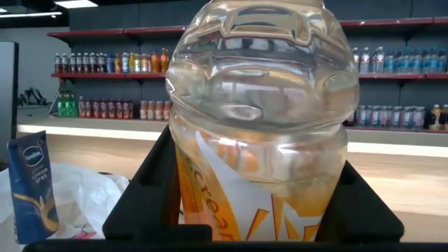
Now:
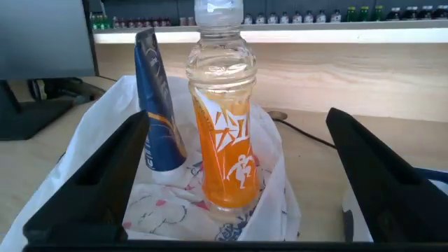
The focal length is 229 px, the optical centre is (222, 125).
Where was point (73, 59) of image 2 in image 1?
out of view
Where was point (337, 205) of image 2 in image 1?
out of view
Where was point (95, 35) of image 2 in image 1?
[18, 125]
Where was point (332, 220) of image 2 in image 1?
out of view
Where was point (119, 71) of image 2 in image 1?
hidden
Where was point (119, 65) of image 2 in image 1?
hidden
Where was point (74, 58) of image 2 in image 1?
out of view
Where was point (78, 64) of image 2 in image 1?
out of view
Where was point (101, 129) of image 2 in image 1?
out of view
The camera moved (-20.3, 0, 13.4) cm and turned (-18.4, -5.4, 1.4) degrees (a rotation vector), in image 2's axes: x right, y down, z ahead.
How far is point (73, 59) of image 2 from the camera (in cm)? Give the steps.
Same point in image 1: out of view, so can't triangulate
Estimated depth ≈ 46.1 cm
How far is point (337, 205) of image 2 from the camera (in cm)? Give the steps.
Same point in image 1: out of view, so can't triangulate
Estimated depth ≈ 27.5 cm
